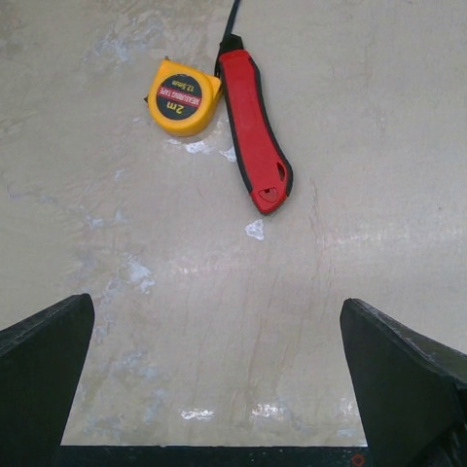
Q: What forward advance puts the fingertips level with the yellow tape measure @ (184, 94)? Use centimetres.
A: 24.3 centimetres forward.
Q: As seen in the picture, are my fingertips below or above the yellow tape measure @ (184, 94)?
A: The fingertips appear below the yellow tape measure @ (184, 94) in the picture.
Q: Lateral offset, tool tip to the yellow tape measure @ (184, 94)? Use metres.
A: 0.037 metres to the left, roughly.
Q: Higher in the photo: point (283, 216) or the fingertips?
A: Point (283, 216) is higher in the photo.
